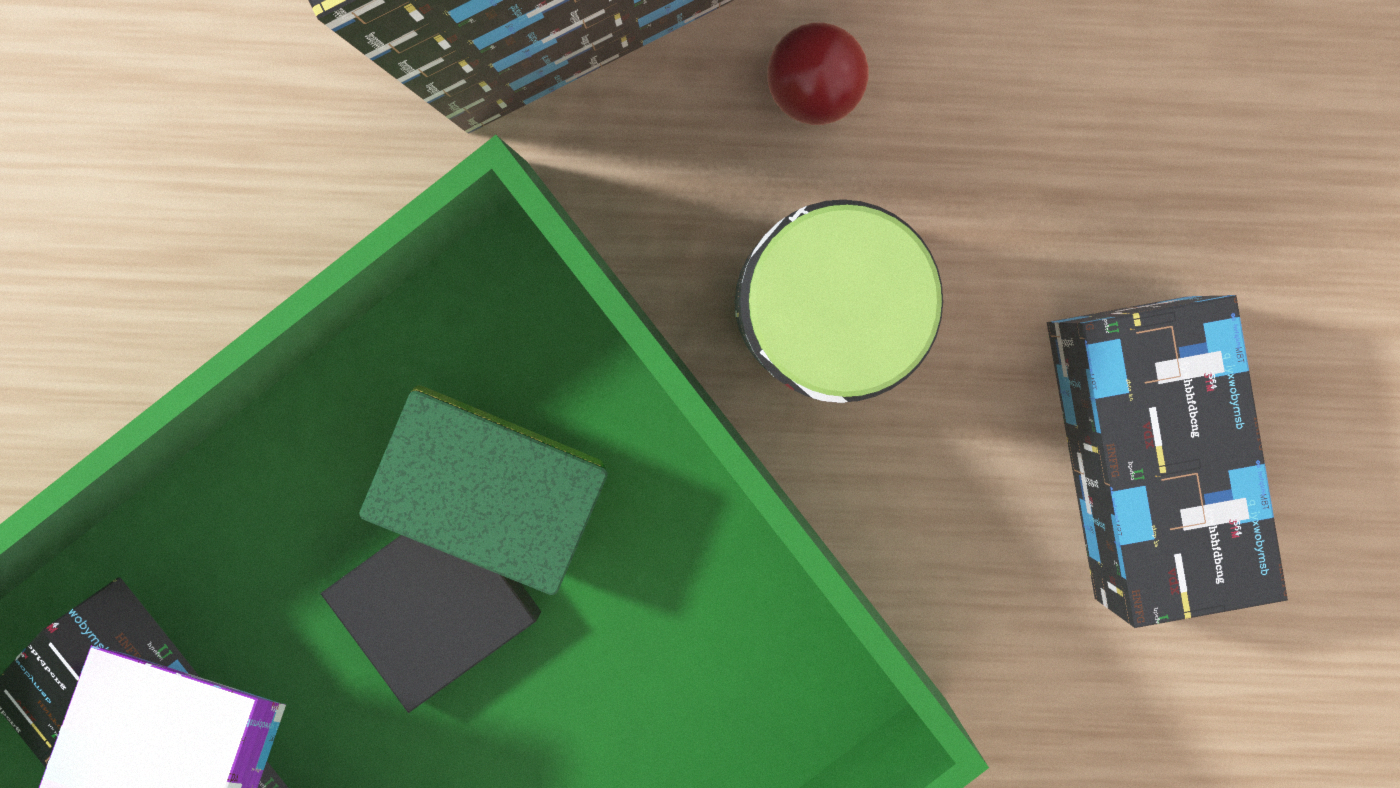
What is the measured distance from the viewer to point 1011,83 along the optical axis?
0.781 m

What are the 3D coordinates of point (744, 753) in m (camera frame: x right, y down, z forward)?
(0.020, 0.159, 0.792)

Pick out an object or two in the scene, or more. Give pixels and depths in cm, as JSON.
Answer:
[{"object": "sponge", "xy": [484, 490], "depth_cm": 72.5}]

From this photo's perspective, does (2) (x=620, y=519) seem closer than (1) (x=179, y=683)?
No

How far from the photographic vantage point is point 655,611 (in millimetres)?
789

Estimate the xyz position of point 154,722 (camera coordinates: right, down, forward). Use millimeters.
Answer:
(-205, 123, 672)

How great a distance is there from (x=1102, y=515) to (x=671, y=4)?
0.273 m

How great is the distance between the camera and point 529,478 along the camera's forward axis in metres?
0.727

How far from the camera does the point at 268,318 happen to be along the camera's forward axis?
0.666 metres

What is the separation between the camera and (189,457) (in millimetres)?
785

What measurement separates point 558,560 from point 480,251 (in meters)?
0.145

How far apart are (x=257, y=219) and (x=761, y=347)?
25.9cm

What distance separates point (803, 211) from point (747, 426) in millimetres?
150

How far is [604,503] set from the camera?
0.786 meters

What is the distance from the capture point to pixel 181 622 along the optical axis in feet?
2.588

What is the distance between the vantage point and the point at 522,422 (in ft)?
2.574

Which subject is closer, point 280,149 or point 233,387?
point 233,387
